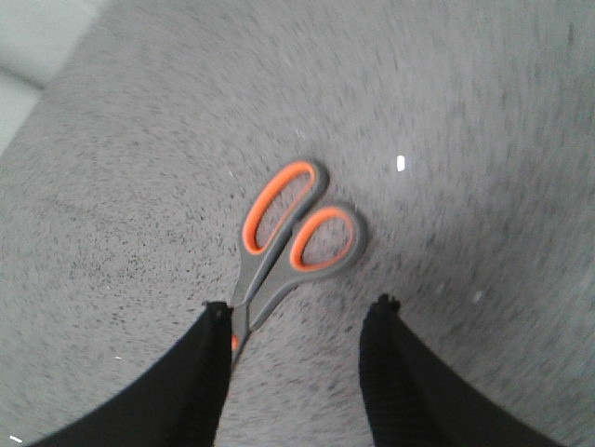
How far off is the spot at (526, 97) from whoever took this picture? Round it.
about 9 inches
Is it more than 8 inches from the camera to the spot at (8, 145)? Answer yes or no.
yes
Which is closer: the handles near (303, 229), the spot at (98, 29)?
the handles near (303, 229)
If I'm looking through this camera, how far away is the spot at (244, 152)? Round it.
about 12 inches
